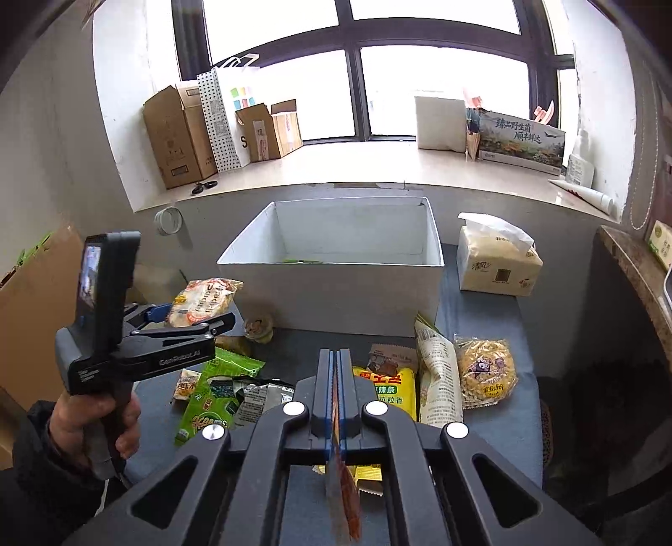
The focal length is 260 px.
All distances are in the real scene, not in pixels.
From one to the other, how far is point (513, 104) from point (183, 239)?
1305 mm

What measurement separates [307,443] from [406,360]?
25.2cm

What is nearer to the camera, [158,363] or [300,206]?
[158,363]

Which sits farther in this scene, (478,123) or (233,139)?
(233,139)

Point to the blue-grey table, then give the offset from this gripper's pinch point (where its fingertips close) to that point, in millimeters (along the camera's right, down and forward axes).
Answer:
(492, 319), offset (244, 8, 209)

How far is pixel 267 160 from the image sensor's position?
81.3 cm

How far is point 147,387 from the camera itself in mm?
318

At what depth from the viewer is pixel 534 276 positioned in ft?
1.061

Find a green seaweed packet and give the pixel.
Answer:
(210,391)

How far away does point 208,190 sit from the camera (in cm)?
63.6

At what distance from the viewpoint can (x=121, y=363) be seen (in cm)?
12.6

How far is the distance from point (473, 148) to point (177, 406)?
0.878 m

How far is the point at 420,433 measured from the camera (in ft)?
0.224

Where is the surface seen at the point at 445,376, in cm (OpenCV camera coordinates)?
(11.2, 8.3, 22.6)

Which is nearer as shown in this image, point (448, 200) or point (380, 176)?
point (448, 200)

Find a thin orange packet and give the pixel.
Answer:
(347, 496)

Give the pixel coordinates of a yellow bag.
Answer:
[389, 391]

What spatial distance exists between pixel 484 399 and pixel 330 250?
1.262ft

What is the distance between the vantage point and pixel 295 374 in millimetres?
323

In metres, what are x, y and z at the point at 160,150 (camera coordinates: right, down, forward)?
(-0.653, -0.535, 0.721)

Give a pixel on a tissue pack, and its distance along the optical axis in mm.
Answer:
(498,265), 338 mm

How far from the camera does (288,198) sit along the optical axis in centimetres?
54.1
